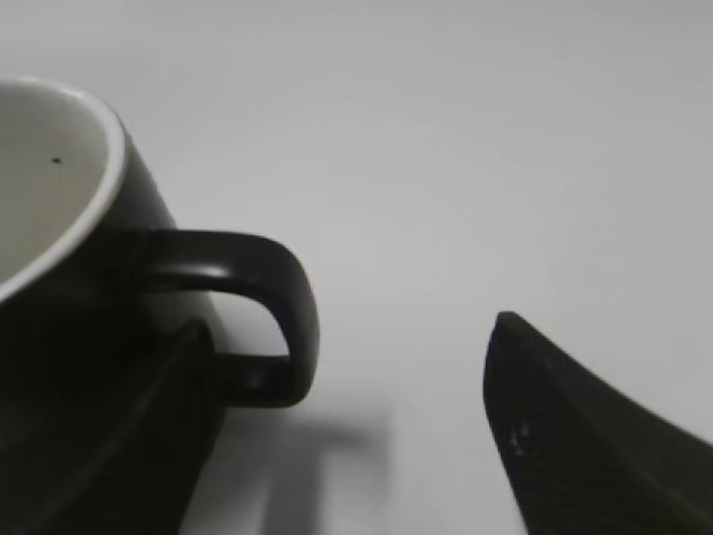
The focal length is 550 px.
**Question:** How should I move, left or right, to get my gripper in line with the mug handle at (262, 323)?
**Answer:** That's left.

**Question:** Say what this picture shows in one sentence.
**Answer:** A dark mug with a pale interior is at the left, with its handle near two dark gripper fingers, against a plain light grey surface.

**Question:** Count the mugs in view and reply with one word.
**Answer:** One

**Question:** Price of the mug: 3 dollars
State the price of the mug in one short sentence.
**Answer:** The mug costs 3 dollars.

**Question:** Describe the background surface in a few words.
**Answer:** A plain, pale grey surface

